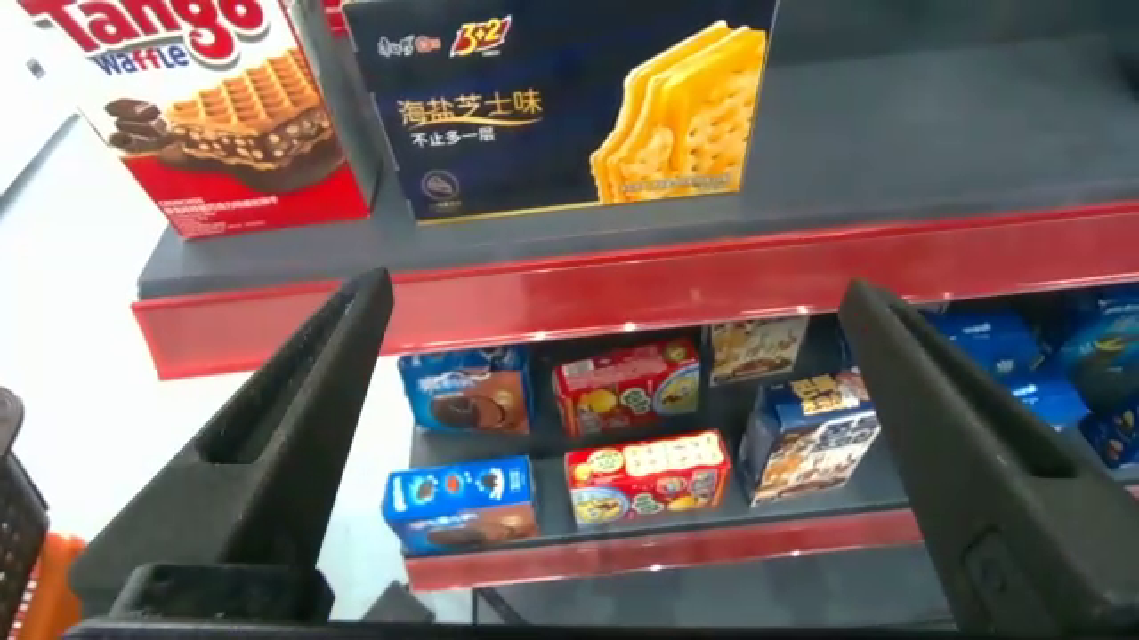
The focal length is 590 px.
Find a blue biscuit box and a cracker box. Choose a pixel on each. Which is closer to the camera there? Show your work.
Blue biscuit box: at (456, 505), depth ≈ 49.5 cm
Cracker box: at (563, 105), depth ≈ 22.9 cm
Compare the depths: 22.9 < 49.5
Closer to the camera: cracker box
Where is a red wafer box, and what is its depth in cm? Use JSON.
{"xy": [200, 98], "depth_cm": 22.6}
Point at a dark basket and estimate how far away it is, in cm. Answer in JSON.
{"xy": [22, 500], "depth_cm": 29.6}
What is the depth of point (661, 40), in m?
0.213
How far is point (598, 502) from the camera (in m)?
0.536
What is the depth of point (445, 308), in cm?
25.8
